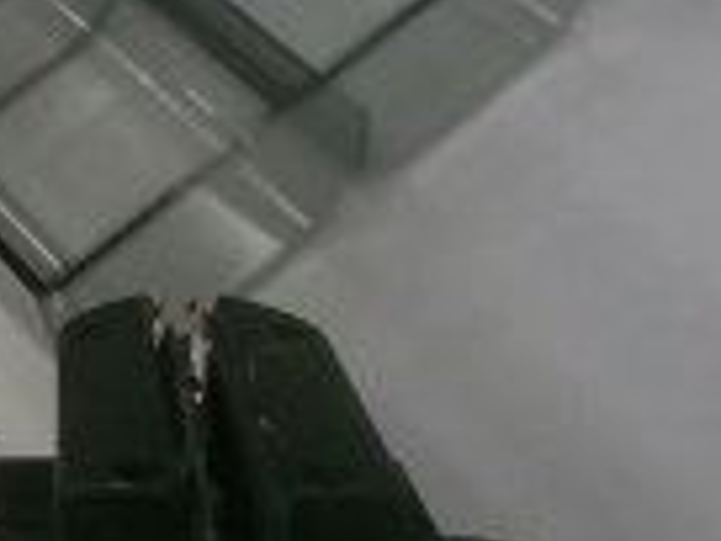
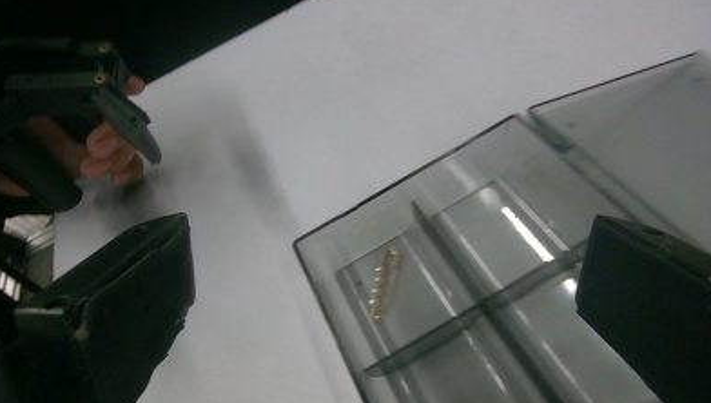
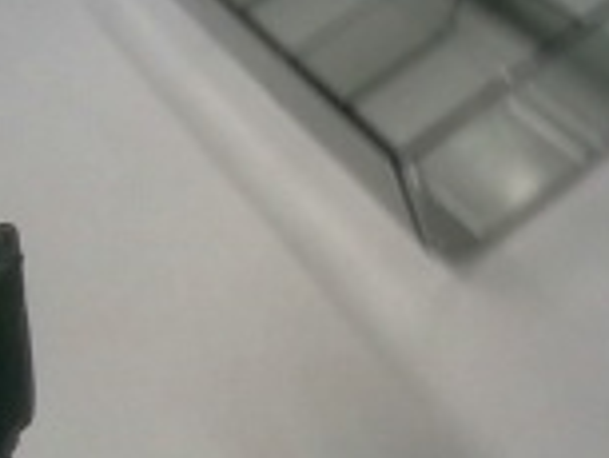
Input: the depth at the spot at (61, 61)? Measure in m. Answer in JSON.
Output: {"estimate_m": 0.283}
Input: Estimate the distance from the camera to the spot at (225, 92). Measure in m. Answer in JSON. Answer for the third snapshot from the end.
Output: {"estimate_m": 0.212}
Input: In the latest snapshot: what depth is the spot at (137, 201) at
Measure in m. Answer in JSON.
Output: {"estimate_m": 0.238}
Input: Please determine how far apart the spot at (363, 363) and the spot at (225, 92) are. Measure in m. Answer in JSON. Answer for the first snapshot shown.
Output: {"estimate_m": 0.056}
